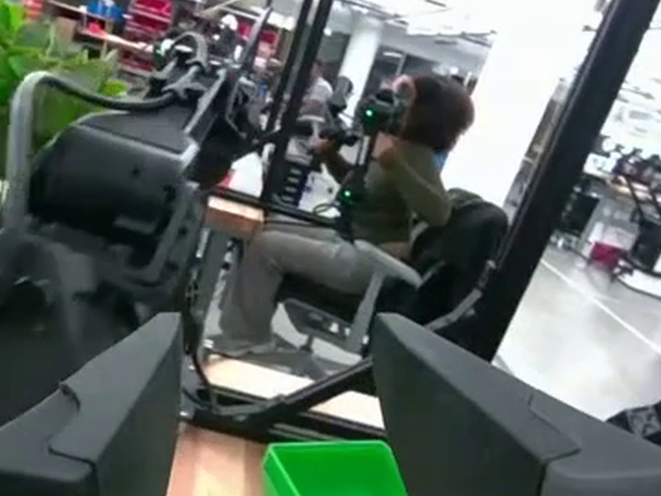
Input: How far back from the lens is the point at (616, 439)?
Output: 0.07 m from the camera.
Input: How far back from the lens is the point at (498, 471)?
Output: 0.07 m from the camera.
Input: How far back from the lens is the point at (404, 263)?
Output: 2.19 m from the camera.
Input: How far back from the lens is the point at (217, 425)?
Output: 0.72 m from the camera.
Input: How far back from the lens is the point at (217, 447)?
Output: 0.69 m from the camera.
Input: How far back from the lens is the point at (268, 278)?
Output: 2.02 m from the camera.
